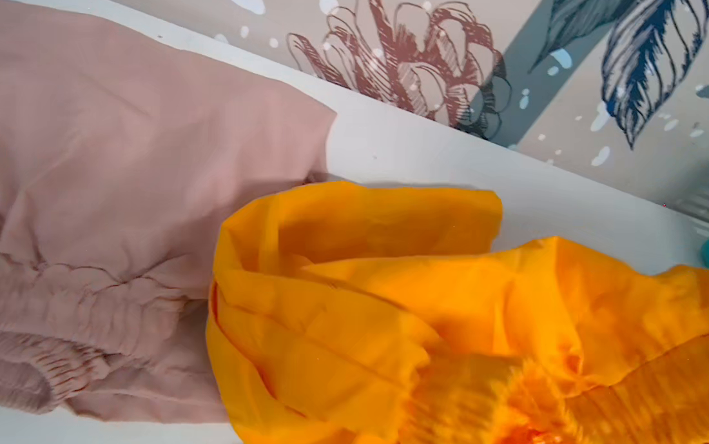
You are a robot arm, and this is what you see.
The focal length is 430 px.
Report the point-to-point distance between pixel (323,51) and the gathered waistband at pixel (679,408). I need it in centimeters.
41.2 cm
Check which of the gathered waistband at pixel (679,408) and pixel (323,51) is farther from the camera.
pixel (323,51)
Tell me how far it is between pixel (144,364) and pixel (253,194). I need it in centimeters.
12.7 cm
